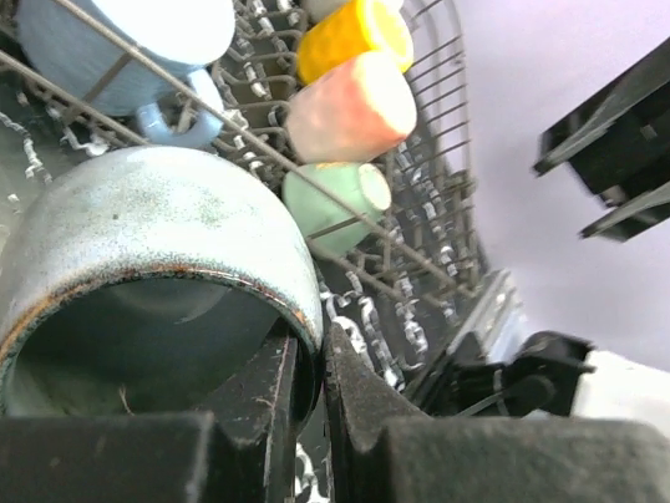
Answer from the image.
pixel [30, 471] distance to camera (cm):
3.1
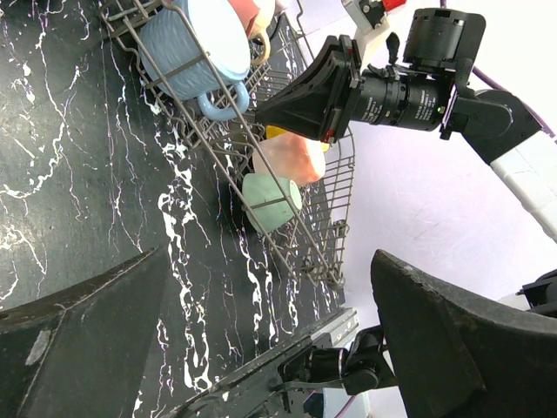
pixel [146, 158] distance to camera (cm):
35.8
